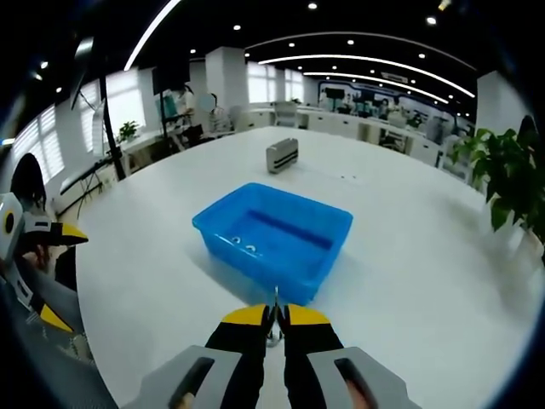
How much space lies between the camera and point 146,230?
27.0 centimetres

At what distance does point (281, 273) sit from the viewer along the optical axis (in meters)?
0.153

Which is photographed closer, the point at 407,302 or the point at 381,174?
the point at 407,302

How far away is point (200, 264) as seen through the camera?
0.217 m

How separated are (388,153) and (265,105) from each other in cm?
554.7

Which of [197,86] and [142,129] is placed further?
[197,86]

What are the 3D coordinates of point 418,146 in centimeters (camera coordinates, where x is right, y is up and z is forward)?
(186.5, 92.7, 163.5)

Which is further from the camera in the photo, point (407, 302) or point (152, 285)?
point (152, 285)

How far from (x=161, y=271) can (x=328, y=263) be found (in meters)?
0.211

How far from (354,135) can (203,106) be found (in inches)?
79.83

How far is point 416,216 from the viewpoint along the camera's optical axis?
0.949 feet

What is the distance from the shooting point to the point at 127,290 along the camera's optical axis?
17.0 cm

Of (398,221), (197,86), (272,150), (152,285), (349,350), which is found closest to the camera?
(349,350)

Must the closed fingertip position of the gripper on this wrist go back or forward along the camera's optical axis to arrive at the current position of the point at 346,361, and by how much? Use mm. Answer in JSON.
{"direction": "back", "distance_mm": 78}

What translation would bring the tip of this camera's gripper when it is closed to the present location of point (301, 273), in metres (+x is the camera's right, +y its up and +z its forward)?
(0.027, -0.003, 0.079)

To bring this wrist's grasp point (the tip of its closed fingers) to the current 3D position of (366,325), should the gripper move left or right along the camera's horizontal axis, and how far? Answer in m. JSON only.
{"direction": "right", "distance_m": 0.092}

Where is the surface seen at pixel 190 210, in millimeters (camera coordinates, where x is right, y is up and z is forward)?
(-161, 16, 317)

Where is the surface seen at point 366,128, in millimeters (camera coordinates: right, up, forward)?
(1522, 1493, 2424)

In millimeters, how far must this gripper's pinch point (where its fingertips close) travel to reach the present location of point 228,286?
89

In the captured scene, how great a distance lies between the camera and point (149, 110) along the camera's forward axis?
2.812 meters

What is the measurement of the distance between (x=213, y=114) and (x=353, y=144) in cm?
183.7

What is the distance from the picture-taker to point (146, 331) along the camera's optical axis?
13.2cm

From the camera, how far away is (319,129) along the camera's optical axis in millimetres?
2419

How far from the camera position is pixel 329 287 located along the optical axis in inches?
7.42

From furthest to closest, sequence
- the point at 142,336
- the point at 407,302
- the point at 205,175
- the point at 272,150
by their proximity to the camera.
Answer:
1. the point at 205,175
2. the point at 272,150
3. the point at 407,302
4. the point at 142,336

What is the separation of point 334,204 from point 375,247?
12.1 centimetres

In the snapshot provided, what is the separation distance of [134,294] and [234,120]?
95.68 inches
